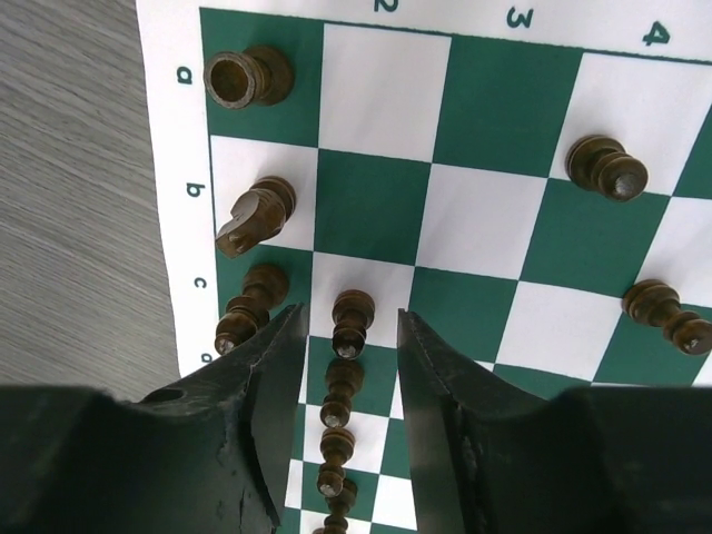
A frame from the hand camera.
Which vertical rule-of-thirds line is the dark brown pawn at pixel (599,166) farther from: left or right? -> left
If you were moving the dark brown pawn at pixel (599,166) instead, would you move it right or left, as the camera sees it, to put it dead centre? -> left
